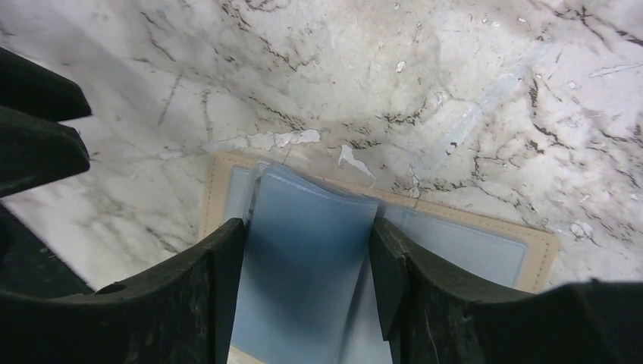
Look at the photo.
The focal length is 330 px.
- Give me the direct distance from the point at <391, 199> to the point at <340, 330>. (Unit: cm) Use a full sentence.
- Going straight from the point at <391, 199> to the point at <340, 330> covers 6.6 cm.
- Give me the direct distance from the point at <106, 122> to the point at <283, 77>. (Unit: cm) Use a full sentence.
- Going straight from the point at <106, 122> to the point at <283, 77> covers 10.9 cm.
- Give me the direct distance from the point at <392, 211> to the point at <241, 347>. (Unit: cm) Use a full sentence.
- Going straight from the point at <392, 211> to the point at <241, 347> covers 10.1 cm.
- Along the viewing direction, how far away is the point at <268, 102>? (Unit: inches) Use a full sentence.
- The distance between the lens and the point at <268, 102> is 6.1 in.
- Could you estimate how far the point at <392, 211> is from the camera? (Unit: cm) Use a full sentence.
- The camera is separated from the point at <392, 211> by 15.0 cm.
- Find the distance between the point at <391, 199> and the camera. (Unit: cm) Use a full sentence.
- The point at <391, 199> appears at a camera distance of 15.0 cm.
